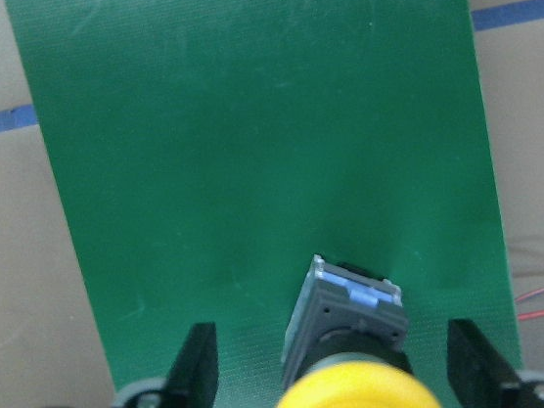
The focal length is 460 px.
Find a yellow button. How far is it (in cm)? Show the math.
Position in the image: (358, 384)
Edge pixels: (294, 384), (423, 384)
Size in pixels = 423 − 294 = 129 px
Actual size ≈ 3.4 cm
Distance from the camera = focal length × actual size / size in pixels = 460 × 3.4 / 129 = 12.1 cm
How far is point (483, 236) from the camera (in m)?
0.159
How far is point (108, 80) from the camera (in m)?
0.153
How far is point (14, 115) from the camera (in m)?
0.228
